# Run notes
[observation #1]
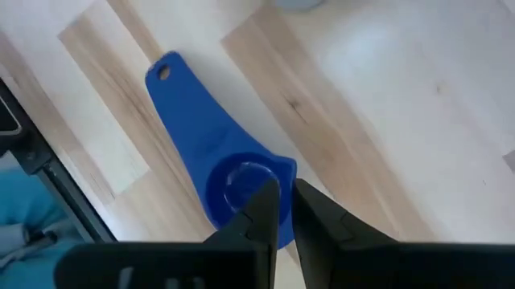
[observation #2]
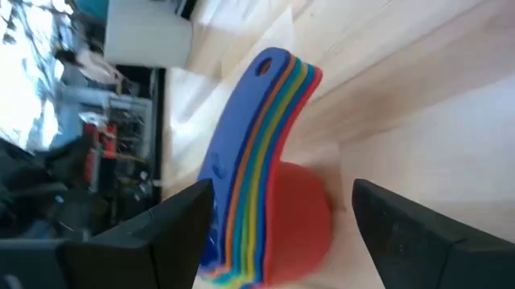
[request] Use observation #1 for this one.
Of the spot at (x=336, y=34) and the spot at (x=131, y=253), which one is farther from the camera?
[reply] spot at (x=336, y=34)
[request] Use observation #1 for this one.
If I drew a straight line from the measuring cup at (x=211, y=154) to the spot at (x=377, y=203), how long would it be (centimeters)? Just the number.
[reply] 10.1
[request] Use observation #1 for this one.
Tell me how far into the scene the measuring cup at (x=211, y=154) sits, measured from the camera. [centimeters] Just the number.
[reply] 14.7
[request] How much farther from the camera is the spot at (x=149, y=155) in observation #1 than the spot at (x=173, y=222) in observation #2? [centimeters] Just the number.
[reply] 10.6
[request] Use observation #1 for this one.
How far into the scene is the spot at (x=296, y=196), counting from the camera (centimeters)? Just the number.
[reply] 9.5
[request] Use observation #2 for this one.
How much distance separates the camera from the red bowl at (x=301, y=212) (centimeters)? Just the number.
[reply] 14.8
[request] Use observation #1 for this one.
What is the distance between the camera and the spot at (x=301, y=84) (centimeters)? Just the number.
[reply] 15.5
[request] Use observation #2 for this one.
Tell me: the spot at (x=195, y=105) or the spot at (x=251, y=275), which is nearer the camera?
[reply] spot at (x=251, y=275)
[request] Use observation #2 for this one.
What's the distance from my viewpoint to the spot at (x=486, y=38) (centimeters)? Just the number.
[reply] 10.2
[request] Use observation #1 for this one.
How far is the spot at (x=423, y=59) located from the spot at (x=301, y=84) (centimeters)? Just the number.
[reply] 6.7
